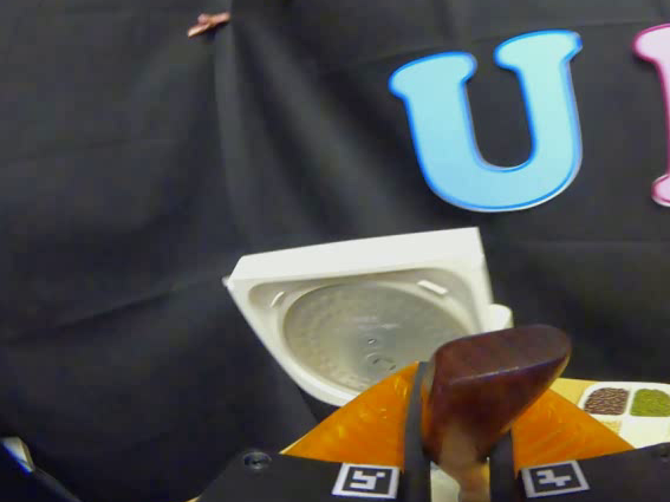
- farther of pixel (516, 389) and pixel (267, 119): pixel (267, 119)
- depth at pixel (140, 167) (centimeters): 76.2
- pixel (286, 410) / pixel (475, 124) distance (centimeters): 96.4
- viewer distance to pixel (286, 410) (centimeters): 101.5
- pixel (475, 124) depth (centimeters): 53.1
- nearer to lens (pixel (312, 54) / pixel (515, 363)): pixel (515, 363)
